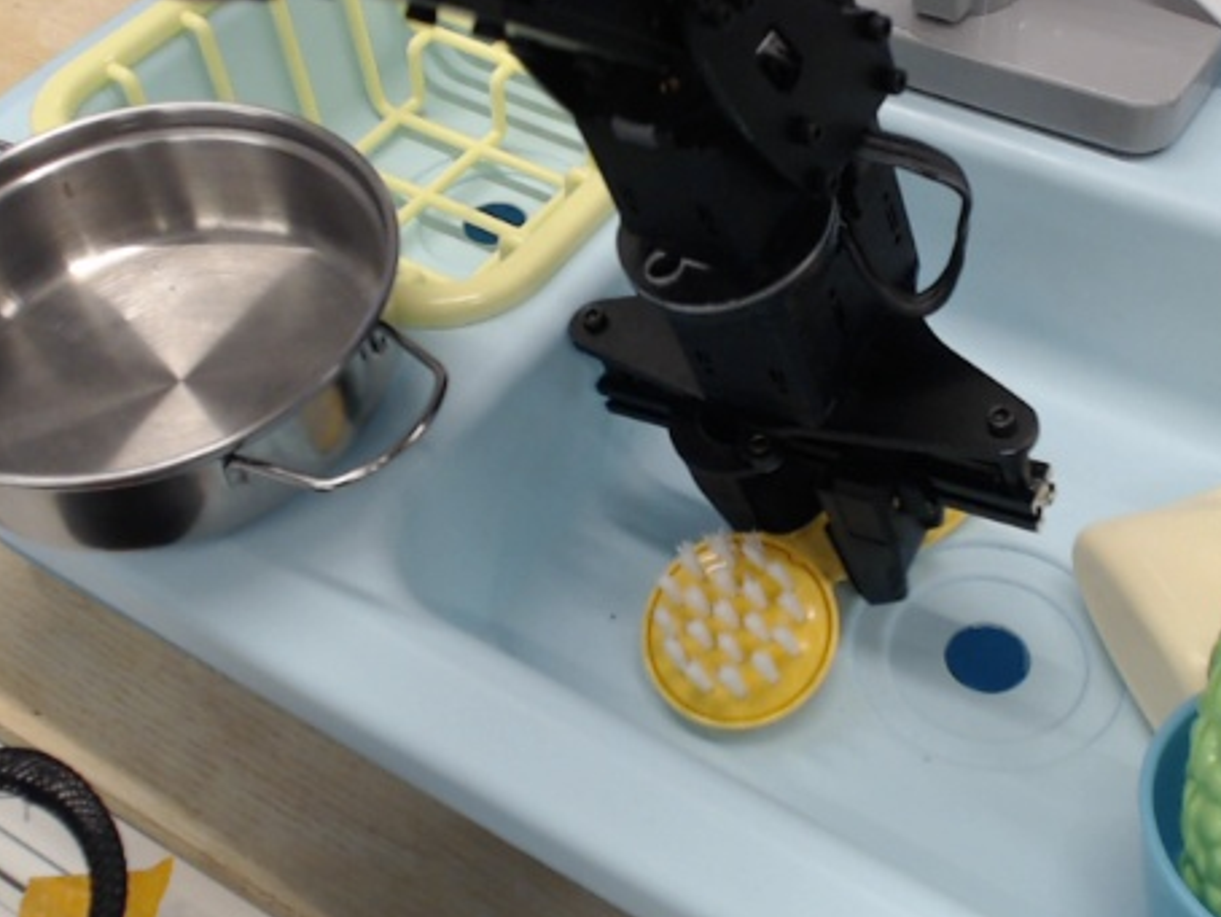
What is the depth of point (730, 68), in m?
0.237
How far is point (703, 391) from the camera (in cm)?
32.0
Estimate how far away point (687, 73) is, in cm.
26.3
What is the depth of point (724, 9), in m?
0.232
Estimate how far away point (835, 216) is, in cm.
28.3
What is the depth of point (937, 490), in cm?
32.1
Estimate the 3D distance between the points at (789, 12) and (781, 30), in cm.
0.4
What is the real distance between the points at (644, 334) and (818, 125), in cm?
8.8
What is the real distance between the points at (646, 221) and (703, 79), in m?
0.031
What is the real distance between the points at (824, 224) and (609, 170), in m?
0.038
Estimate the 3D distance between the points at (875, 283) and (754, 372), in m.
0.031
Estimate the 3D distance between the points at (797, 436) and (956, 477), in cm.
3.5
